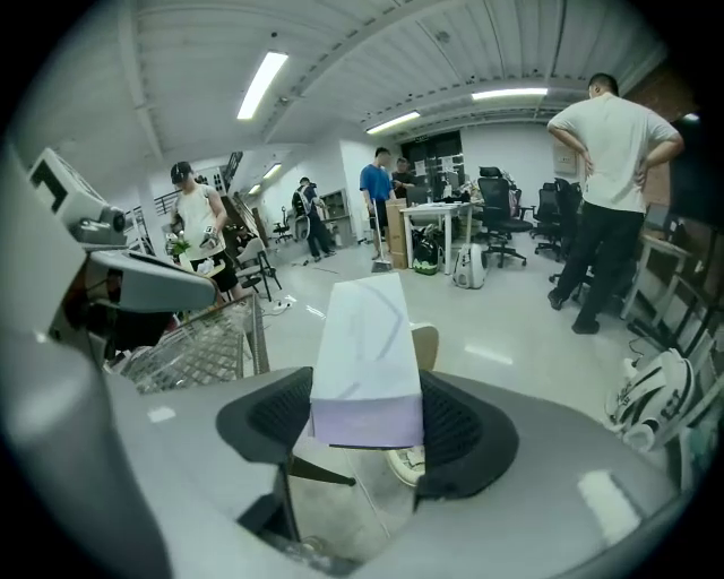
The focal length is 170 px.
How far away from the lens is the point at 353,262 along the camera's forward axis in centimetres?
275.8

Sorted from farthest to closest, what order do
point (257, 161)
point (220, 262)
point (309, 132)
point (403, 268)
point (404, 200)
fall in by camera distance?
1. point (257, 161)
2. point (309, 132)
3. point (403, 268)
4. point (404, 200)
5. point (220, 262)

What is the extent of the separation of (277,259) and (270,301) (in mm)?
1834

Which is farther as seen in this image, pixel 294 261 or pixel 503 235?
pixel 294 261

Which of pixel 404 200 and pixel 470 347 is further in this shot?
pixel 404 200

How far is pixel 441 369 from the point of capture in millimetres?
875

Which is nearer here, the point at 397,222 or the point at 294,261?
the point at 397,222

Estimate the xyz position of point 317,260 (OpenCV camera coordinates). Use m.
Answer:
(-0.917, -0.536, 3.291)

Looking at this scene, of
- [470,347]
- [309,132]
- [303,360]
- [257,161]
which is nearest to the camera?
[470,347]

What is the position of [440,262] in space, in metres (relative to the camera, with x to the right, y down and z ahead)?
(0.887, -0.286, 1.859)

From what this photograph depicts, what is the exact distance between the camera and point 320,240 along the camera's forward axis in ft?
11.140

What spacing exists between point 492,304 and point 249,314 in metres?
1.635

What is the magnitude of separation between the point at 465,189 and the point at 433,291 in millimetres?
1753

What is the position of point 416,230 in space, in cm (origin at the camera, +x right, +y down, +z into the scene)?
(75.8, -82.2, 230.8)

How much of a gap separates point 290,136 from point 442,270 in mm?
4088

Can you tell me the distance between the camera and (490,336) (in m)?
0.978

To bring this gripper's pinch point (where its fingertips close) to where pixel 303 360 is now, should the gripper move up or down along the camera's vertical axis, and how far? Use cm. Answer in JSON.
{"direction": "down", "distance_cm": 45.5}

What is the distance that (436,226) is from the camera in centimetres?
269.8

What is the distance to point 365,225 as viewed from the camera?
3875 mm

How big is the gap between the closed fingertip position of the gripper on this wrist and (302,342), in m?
1.317

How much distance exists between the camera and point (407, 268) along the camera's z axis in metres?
2.152

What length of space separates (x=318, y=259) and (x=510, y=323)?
10.304 feet

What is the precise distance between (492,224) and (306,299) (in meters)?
2.443

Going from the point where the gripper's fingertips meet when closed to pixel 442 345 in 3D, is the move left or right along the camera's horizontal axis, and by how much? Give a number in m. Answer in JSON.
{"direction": "right", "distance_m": 0.521}

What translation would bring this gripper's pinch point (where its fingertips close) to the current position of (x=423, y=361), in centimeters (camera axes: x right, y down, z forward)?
(16.2, 13.7, 30.1)

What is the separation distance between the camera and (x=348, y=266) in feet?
8.663

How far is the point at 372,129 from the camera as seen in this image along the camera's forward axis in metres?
2.703
